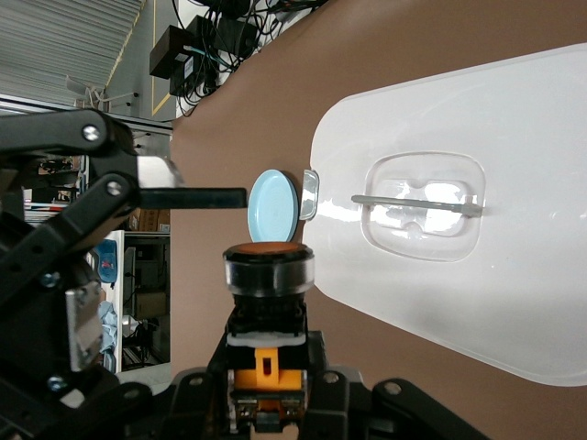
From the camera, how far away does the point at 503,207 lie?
0.266m

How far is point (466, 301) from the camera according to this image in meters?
0.287

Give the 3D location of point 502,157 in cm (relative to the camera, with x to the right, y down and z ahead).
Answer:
(15.7, -4.9, 26.7)

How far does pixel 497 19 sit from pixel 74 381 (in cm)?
52.9

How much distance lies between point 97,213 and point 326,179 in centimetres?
31.8

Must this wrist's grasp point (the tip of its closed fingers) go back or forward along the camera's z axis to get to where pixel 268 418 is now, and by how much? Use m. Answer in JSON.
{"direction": "back", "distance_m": 0.041}

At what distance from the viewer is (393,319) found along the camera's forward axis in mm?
345

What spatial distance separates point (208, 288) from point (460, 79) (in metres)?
0.916

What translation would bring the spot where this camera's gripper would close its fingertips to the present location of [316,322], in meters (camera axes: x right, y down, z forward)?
(0.049, 0.123, 0.480)

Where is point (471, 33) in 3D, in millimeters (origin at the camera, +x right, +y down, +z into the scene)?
(223, -238, 444)

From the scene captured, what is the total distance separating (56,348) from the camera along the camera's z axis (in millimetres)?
128

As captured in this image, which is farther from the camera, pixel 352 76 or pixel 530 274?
pixel 352 76

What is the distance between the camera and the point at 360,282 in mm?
377

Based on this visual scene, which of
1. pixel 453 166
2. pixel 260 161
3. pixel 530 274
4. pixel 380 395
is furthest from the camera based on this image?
pixel 260 161

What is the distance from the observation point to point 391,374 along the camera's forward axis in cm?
51.1

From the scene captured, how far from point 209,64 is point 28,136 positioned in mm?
1001

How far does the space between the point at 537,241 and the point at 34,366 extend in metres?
0.292

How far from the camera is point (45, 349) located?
127 mm

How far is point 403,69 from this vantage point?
0.525 m

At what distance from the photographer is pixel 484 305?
0.275 m

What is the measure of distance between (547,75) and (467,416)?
39.0 cm

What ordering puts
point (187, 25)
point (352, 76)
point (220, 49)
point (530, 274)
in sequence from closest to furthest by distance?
1. point (530, 274)
2. point (352, 76)
3. point (220, 49)
4. point (187, 25)

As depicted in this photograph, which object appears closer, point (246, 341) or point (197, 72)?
point (246, 341)

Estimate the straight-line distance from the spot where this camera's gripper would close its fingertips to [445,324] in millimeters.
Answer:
197

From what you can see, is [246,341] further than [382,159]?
No

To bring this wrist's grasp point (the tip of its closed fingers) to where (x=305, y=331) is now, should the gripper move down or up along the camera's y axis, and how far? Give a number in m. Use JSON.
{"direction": "up", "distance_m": 0.019}

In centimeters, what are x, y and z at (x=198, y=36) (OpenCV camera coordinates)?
(-29.1, -55.5, 105.5)
